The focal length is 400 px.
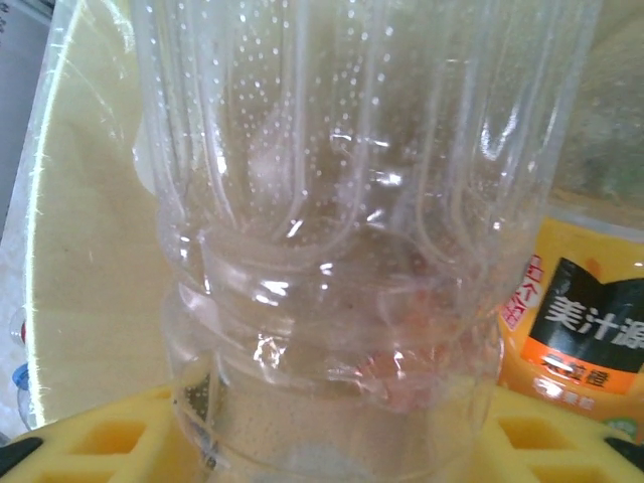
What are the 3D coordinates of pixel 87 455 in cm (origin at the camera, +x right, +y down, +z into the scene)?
(-3.6, 3.2, 6.0)

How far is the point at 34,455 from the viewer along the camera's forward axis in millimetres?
59

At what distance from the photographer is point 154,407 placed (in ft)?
0.244

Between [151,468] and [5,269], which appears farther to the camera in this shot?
[5,269]

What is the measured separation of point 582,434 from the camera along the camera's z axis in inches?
2.55

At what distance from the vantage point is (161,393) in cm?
8.0

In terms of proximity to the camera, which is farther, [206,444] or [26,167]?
[26,167]

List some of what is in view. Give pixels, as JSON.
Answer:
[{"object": "bottle", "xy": [331, 201]}]

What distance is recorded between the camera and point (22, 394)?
1.873ft

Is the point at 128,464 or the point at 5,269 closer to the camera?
the point at 128,464

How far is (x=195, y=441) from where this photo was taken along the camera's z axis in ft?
0.239

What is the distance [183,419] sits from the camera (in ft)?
0.234

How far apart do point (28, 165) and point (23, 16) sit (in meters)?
0.266

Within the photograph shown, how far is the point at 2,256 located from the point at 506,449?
0.793 meters

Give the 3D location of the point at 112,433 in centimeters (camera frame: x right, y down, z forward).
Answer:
(-3.7, 3.3, 7.0)

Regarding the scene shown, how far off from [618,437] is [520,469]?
0.83 inches

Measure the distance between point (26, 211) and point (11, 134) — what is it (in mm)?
169

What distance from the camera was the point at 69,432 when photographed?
65 millimetres
